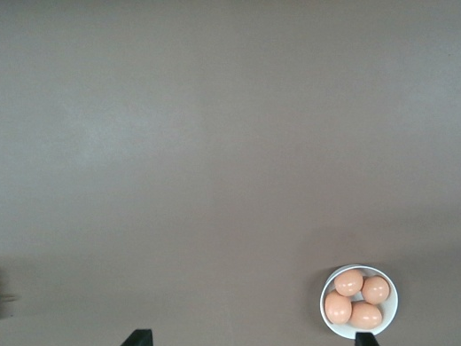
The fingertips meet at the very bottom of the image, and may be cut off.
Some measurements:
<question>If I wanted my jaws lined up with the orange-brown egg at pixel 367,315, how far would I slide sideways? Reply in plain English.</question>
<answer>The left/right gap between the gripper fingers and the orange-brown egg at pixel 367,315 measures 6 in to the right.</answer>
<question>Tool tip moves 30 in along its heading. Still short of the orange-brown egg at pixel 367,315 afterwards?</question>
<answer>no</answer>
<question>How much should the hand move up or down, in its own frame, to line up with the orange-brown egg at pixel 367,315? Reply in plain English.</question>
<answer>The TCP, moving up or down in the end effector's frame to center on the orange-brown egg at pixel 367,315, needs to go 5 in down.</answer>
